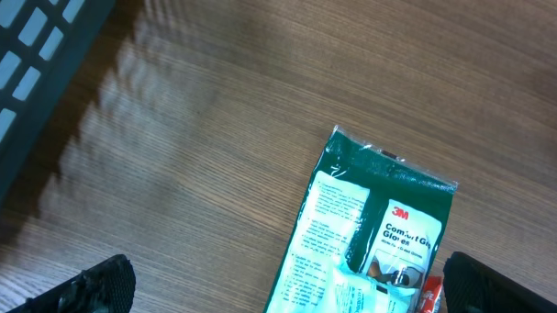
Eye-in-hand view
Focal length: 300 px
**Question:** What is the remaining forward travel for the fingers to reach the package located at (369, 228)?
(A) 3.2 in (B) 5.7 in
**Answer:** B

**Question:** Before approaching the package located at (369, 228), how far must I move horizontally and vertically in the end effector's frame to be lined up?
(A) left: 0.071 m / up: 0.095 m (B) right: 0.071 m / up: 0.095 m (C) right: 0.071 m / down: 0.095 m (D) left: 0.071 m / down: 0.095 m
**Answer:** C

